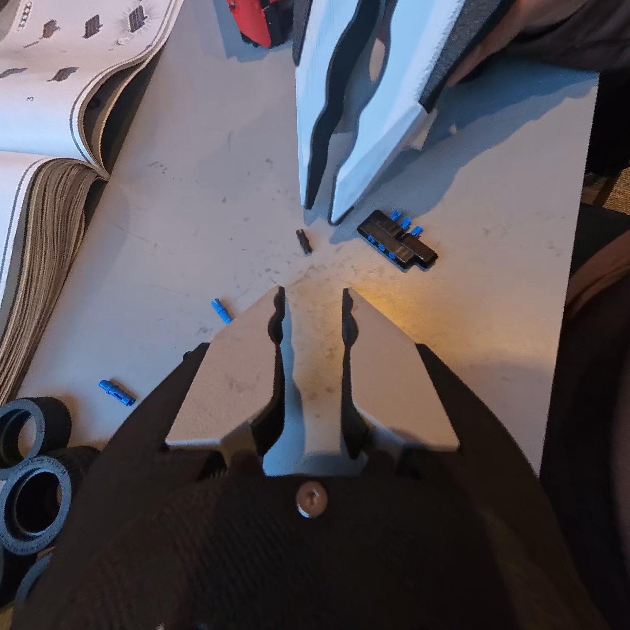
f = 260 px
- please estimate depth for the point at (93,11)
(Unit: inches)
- Close to 10.6 in.
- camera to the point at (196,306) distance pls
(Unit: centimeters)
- Around 16.8 cm.
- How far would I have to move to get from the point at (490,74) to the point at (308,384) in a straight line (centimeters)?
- About 23.9 cm.
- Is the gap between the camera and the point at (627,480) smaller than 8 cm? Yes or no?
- no
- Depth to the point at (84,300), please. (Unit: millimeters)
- 181 mm from the camera.
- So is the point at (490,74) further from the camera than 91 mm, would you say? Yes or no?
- yes
